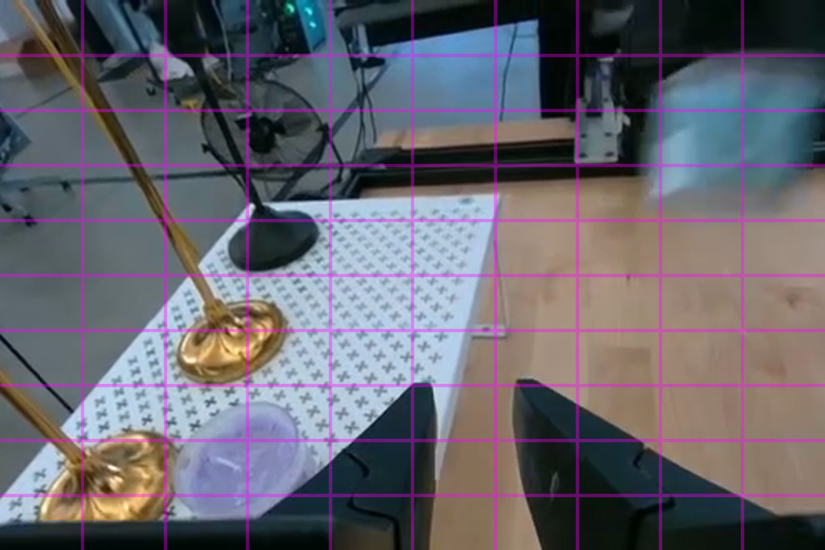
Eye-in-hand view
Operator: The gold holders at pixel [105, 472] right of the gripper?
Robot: no
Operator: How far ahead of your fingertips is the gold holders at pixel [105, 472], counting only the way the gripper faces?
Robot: Roughly 4.3 inches.
